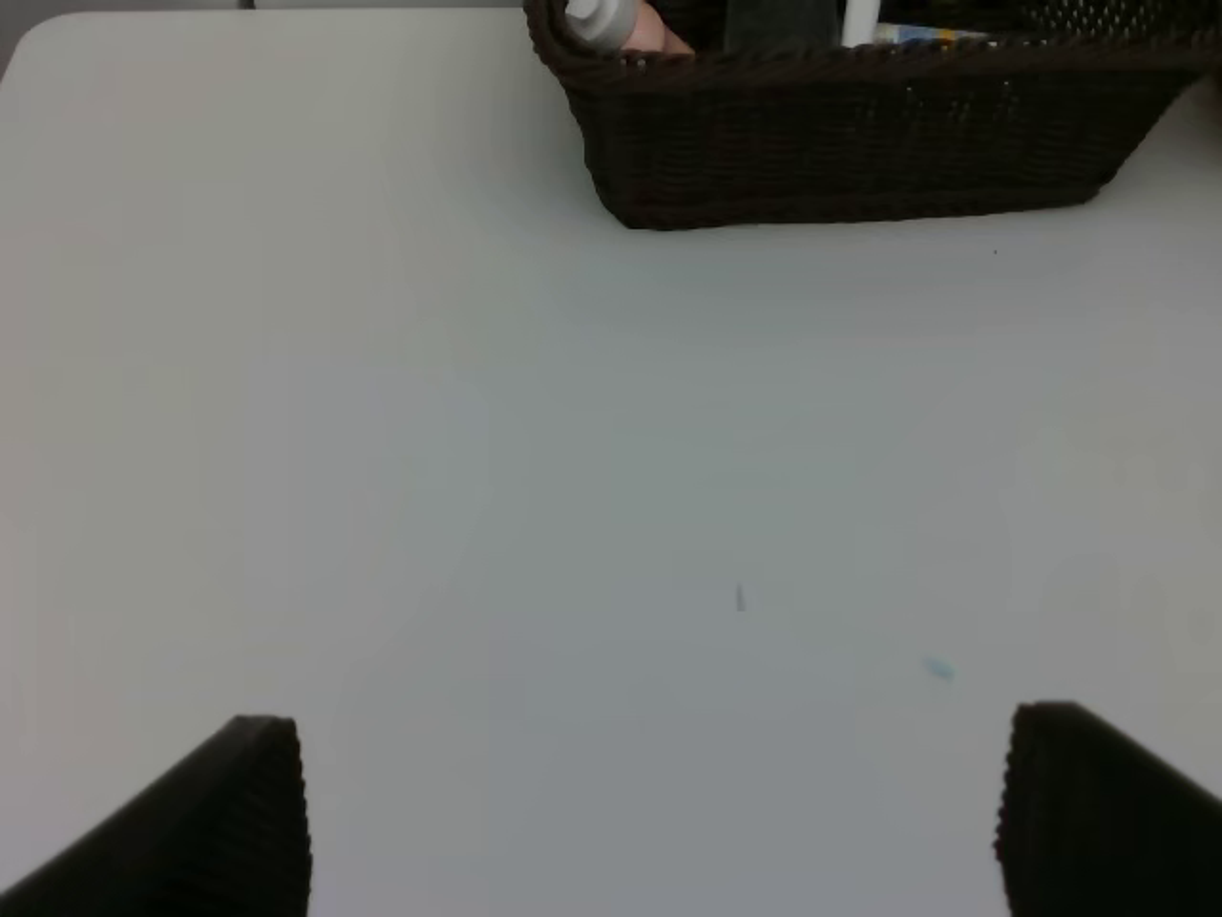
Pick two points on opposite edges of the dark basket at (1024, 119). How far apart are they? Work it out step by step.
True size: about 22.6 cm
Opposite edges: (575, 114), (1159, 114)
Apparent size = 1159 - 575 = 584 px
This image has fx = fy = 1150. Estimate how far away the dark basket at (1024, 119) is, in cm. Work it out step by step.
Depth = focal length * true size / apparent size = 1150 * 22.6 / 584 = 44.5 cm
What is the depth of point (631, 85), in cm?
41.3
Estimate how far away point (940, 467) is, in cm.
46.0
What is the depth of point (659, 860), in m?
0.37
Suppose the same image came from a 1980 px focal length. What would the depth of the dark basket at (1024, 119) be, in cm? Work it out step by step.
Depth = focal length * true size / apparent size = 1980 * 22.6 / 584 = 76.6 cm
